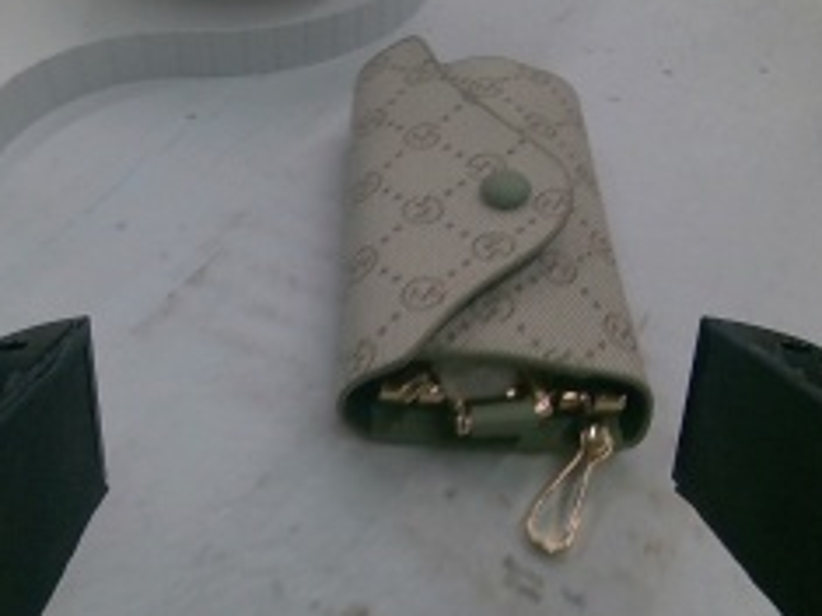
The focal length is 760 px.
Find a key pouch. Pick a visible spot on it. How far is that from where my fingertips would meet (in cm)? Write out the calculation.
Where the fingertips would meet: at (386, 404), depth: about 11.4 cm
Key pouch: at (487, 334), depth: about 14.5 cm
Ahead = object depth - fingertip depth = 14.5 - 11.4 = 3.1 cm
Right of the fingertips: about 2.2 cm
Down from the fingertips: about -1.1 cm
Straight-line distance = sqrt(ahead^2 + right^2 + down^2) = sqrt(3.1^2 + 2.2^2 + (-1.1)^2) = 4.0 cm
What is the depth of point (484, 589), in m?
0.141
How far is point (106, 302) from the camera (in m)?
0.184
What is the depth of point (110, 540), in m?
0.146
